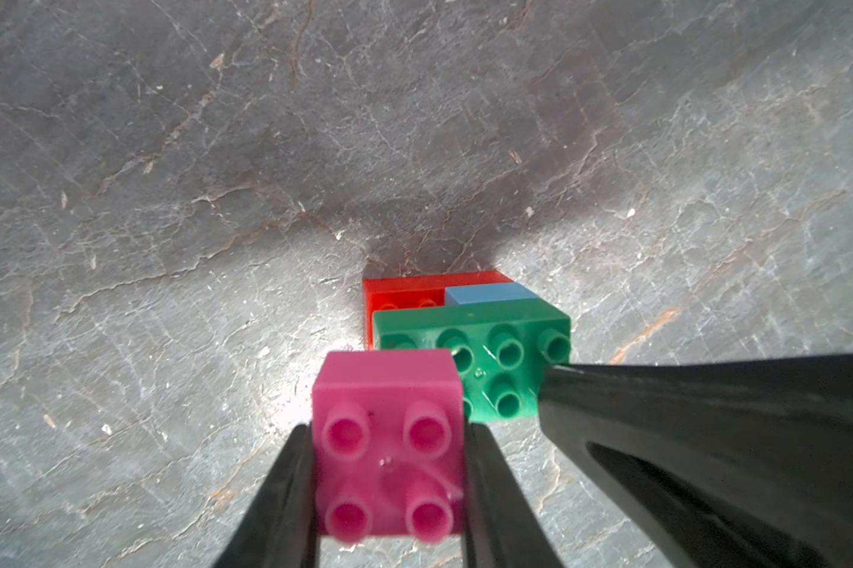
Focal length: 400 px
The hand-frame displacement from the fingertips to the pink brick at column 386, row 407 is 0 mm right, 21 mm up and 5 mm back.
